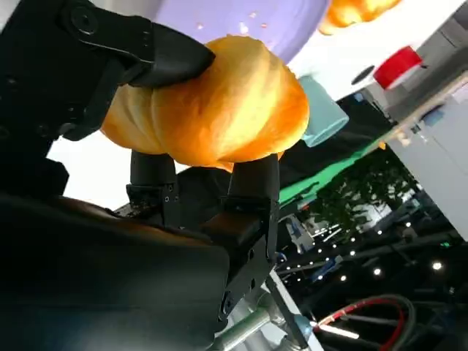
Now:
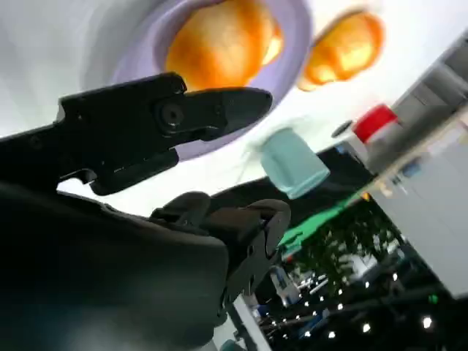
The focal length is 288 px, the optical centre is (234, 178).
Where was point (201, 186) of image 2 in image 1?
hidden
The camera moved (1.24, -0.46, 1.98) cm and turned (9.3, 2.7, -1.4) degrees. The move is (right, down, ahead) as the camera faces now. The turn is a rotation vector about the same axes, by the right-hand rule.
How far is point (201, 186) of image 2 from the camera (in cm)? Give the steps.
In image 1: hidden, so can't triangulate
Depth ≈ 48.6 cm
